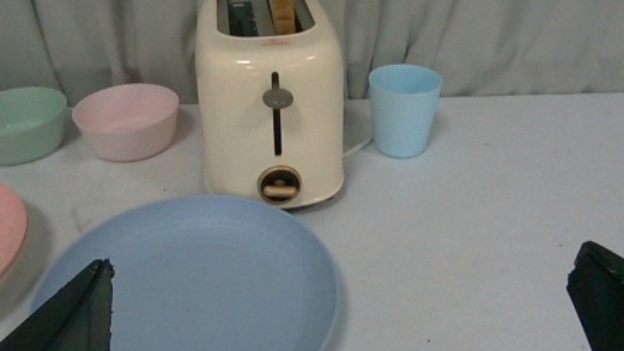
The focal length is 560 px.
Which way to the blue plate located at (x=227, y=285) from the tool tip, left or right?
left

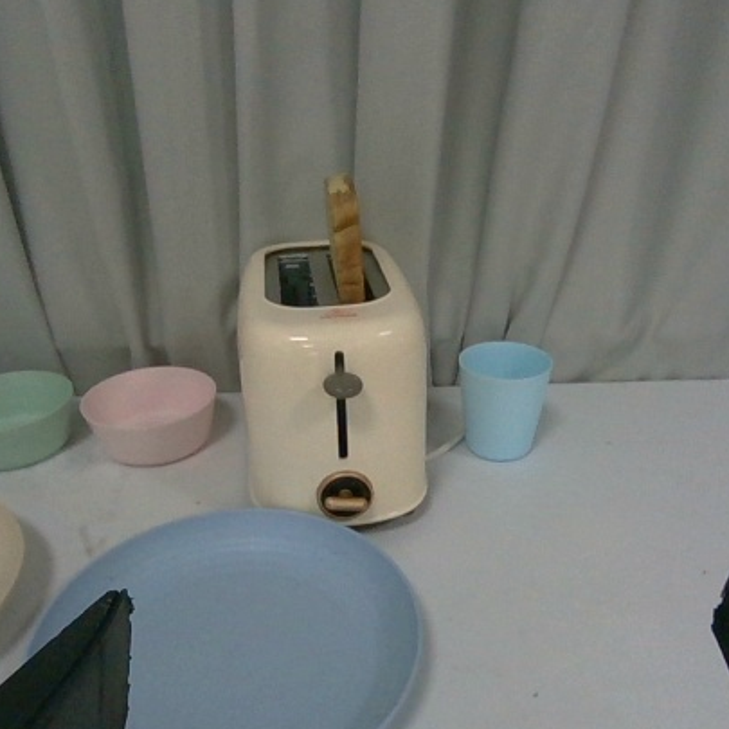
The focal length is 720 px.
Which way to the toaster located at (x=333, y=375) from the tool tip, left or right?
left

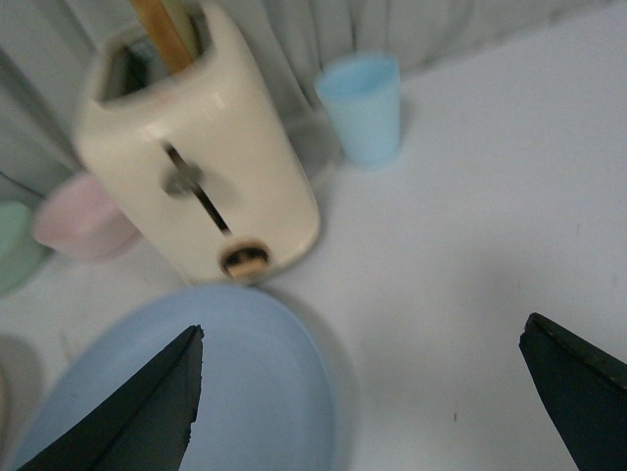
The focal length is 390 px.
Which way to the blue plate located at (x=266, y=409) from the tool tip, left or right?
left

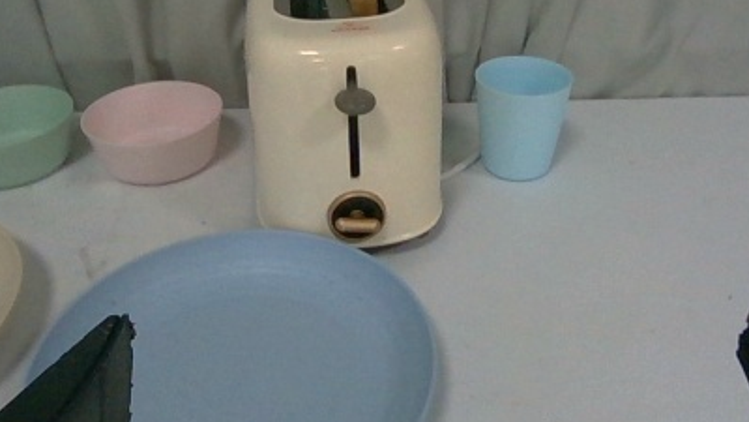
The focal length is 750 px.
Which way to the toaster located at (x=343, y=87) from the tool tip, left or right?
left

